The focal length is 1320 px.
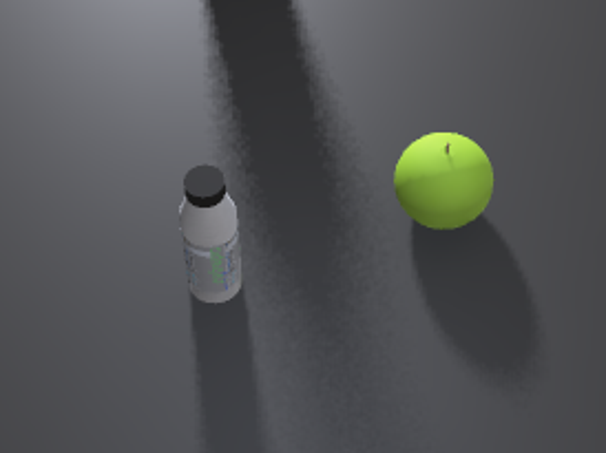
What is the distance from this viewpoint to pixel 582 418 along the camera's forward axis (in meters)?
0.995

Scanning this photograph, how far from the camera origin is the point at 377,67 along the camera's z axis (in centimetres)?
120.4

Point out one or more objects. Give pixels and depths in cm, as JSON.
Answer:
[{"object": "bottle", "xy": [211, 235], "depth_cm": 98.1}]

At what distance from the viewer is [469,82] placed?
119.1 centimetres

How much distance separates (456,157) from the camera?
3.441 feet
